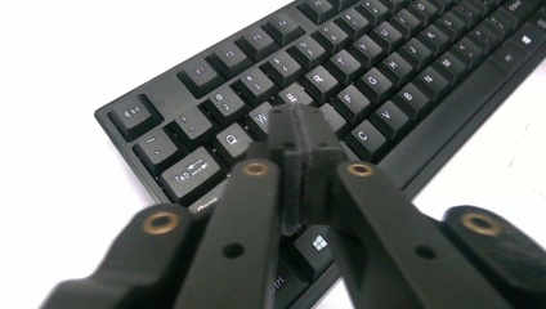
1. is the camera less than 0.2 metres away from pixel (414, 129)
yes
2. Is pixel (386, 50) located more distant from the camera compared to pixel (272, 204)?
yes
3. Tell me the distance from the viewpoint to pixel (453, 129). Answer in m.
~0.144 metres
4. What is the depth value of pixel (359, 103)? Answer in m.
~0.141 metres
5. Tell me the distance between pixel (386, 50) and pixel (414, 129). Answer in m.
~0.052 metres
